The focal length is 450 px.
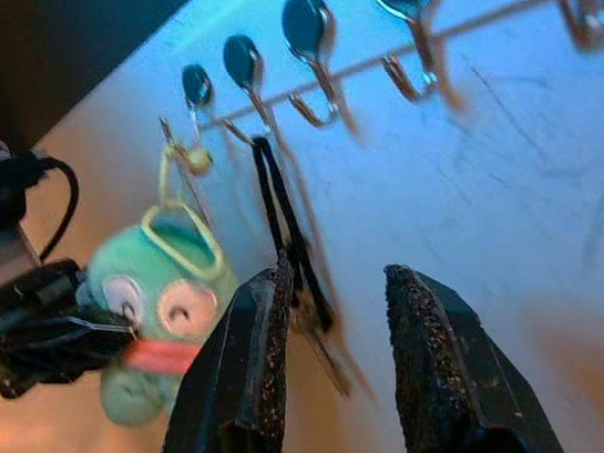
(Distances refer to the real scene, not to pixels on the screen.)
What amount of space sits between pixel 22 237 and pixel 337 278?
6.90 inches

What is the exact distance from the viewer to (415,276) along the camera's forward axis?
0.100 m

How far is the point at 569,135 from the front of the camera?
0.117 meters

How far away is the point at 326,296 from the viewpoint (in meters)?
0.212

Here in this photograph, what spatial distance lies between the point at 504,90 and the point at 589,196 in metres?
0.036

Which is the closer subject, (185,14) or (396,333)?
(396,333)

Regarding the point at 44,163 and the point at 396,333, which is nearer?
the point at 396,333

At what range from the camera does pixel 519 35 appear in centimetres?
11.6

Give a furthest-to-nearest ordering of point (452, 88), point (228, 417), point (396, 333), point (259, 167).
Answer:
1. point (259, 167)
2. point (452, 88)
3. point (396, 333)
4. point (228, 417)

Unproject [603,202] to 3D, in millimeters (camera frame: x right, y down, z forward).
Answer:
(79, -6, 117)

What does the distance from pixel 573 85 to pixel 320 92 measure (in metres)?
0.085

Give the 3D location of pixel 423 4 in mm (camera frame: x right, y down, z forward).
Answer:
(35, -63, 128)

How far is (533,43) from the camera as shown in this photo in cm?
11.5

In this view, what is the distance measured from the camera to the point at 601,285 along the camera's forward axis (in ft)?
0.406

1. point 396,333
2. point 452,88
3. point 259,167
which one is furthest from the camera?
point 259,167

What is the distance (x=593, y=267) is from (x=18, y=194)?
0.258 meters

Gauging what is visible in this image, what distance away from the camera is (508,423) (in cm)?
6.5

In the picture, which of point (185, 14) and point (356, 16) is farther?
point (185, 14)

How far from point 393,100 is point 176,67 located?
0.439 feet

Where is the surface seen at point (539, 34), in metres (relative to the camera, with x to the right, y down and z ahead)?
(0.059, -0.048, 0.113)

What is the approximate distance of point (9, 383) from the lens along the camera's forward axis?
0.200 meters

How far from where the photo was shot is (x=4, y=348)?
0.622ft

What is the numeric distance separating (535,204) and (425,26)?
0.061 meters
